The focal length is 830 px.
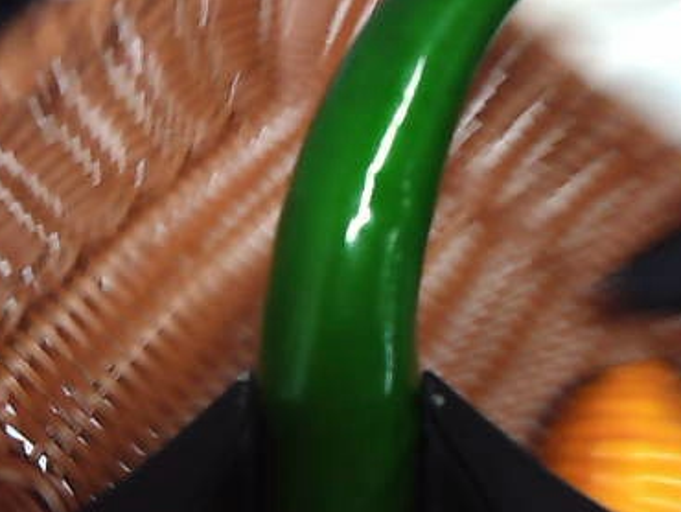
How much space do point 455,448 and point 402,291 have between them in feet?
0.07

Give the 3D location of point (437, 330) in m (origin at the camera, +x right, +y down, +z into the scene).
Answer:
(0.032, 0.025, 0.277)

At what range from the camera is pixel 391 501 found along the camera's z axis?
0.350ft

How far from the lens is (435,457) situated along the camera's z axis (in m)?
0.11

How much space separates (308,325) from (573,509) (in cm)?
3.8

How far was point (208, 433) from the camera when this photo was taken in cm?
10.8

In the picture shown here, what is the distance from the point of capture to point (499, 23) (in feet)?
0.41

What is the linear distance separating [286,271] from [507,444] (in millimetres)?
36

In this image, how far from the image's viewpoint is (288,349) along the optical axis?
10.8 cm

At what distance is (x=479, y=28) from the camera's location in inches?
4.73

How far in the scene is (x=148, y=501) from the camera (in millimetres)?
91

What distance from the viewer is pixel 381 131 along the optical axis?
0.11m

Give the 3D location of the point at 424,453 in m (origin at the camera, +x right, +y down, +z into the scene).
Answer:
(0.011, 0.026, 0.112)

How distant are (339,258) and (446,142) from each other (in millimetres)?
23

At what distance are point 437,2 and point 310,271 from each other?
0.142 feet

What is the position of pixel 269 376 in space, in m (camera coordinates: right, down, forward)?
(-0.009, 0.016, 0.110)

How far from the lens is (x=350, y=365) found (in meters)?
0.11
